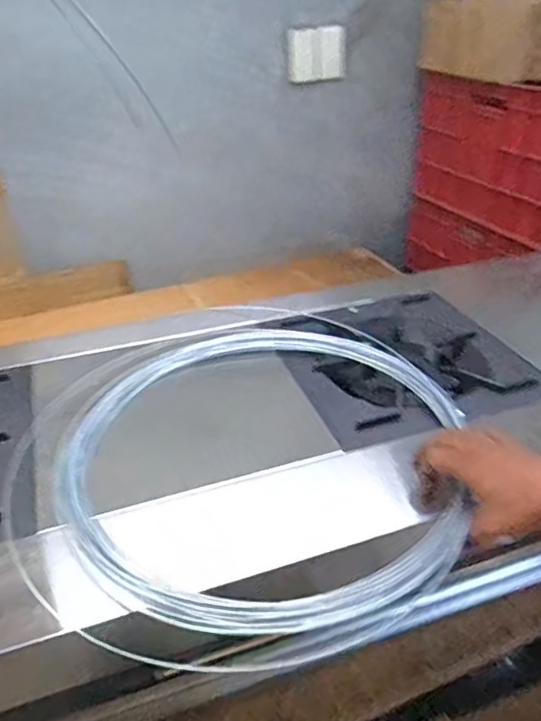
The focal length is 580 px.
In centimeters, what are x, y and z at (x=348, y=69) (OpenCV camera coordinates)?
(20.4, -75.8, 150.4)

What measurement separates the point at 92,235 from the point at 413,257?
0.939 meters

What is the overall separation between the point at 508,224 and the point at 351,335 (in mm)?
859

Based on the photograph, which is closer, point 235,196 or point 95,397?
point 95,397

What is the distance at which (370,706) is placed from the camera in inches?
26.89

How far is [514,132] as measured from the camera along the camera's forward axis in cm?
136.7

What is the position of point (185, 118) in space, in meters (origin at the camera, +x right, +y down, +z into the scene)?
(-0.216, -0.612, 1.461)

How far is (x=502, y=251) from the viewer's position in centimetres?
149.1

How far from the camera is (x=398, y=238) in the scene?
1724 mm

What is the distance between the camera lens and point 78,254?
1571mm

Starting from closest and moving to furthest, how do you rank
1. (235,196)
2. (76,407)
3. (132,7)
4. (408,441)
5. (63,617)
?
1. (63,617)
2. (408,441)
3. (76,407)
4. (132,7)
5. (235,196)

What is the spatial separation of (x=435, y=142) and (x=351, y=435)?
3.893 feet

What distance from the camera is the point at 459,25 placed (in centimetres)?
132.8

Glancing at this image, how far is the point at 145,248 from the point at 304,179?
48.8 cm

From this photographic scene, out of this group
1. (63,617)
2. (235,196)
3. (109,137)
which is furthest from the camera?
(235,196)

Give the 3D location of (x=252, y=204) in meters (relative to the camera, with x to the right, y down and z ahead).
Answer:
(-0.050, -0.441, 1.638)

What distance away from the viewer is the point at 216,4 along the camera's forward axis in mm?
1352

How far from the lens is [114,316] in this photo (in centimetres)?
148.5

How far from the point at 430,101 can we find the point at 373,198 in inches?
11.48

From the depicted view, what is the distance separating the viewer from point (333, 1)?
4.628 feet

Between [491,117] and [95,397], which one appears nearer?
[95,397]

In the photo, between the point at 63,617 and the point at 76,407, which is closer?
the point at 63,617

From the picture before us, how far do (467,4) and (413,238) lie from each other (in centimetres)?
60.4
